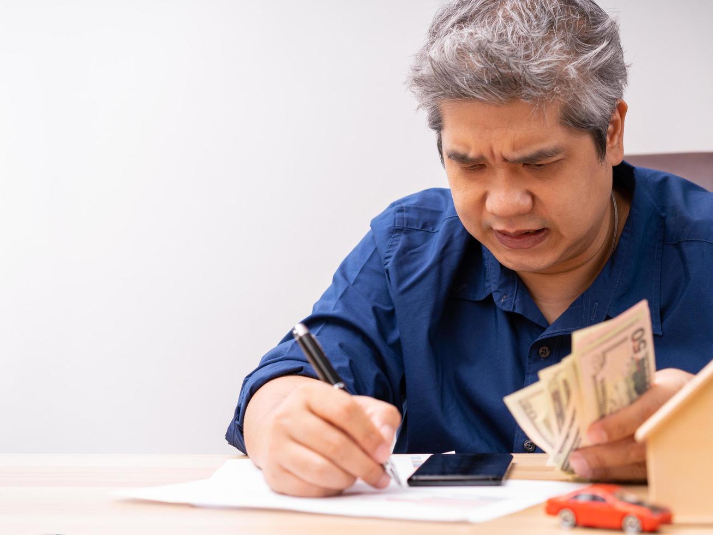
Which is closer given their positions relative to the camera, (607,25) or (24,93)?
(607,25)

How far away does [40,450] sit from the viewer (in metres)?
2.89

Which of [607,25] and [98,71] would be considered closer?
[607,25]

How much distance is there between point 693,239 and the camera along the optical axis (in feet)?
4.06

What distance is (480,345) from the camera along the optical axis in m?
1.24

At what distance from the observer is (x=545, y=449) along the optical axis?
2.48 feet

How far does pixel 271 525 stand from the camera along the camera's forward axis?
0.68m

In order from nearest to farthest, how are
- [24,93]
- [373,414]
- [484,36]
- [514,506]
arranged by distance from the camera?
[514,506], [373,414], [484,36], [24,93]

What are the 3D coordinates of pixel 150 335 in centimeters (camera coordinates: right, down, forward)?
(-70, 23, 288)

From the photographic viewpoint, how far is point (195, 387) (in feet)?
9.57

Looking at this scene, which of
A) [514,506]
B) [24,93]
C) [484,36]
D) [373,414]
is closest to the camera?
[514,506]

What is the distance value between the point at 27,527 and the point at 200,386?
224 cm

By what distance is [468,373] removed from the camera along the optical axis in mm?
1227

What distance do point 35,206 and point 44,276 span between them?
237 millimetres

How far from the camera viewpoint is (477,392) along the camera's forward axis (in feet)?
3.97

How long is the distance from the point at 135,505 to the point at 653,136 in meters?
2.64

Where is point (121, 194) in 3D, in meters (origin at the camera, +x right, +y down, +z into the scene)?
(-0.80, -0.25, 2.86)

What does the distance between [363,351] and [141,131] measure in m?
1.89

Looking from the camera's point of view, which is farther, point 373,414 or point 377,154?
point 377,154

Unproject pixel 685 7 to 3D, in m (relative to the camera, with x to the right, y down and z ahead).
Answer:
(1.19, -0.94, 2.97)

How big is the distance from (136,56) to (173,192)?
0.48m

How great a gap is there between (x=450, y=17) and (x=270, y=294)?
1890 mm

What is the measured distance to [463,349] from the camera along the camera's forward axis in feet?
4.10
